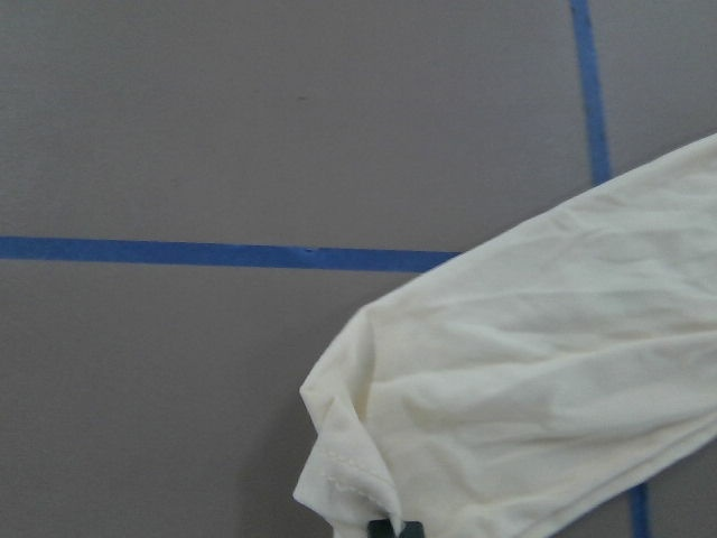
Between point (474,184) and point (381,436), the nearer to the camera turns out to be point (381,436).
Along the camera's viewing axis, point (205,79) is 9.5 inches out.
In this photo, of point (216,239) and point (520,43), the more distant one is point (520,43).
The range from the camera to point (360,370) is 7.9 inches.
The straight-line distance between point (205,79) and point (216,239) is 3.2 inches.
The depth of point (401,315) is 8.3 inches.
